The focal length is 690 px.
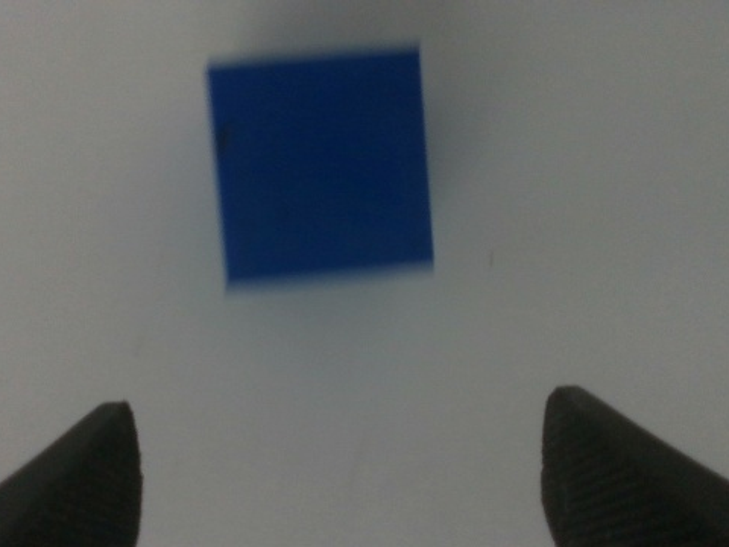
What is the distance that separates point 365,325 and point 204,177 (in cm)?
6.9

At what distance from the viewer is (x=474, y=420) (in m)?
0.224

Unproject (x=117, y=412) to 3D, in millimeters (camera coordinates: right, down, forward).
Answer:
(-40, 23, 110)

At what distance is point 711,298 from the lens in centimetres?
22.9

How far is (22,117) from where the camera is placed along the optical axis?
205mm

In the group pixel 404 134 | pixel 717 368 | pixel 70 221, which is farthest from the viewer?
pixel 717 368

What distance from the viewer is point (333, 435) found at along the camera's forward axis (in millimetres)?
221

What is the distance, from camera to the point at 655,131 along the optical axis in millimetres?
223

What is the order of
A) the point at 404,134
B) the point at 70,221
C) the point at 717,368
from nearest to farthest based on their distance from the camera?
the point at 404,134 → the point at 70,221 → the point at 717,368

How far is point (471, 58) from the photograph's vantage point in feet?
0.710

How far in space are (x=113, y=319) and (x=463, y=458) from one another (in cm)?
12.0

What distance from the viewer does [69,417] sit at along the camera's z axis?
21.2cm

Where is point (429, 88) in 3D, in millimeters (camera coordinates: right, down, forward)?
(20, -57, 216)

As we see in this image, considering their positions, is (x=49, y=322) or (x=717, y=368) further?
(x=717, y=368)

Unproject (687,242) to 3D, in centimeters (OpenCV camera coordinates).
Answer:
(10.3, -1.0, 22.7)

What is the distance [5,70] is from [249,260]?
0.106 meters

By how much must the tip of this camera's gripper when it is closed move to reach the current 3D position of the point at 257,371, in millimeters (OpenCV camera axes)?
(-32, 2, 98)

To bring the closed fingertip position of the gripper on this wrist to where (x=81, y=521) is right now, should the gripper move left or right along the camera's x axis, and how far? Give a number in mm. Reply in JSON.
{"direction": "left", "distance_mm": 37}

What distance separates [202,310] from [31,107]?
80 mm

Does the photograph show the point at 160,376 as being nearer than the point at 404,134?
No

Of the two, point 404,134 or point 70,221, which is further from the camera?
point 70,221

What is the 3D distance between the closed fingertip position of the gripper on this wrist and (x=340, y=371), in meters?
0.101

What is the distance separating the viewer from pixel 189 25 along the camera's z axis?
20.7 cm

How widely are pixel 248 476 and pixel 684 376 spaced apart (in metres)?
0.145

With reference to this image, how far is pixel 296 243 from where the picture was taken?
6.51 inches

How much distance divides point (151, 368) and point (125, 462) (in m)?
0.108

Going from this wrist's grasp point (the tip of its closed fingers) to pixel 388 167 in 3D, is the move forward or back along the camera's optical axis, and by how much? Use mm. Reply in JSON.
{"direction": "forward", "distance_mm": 48}
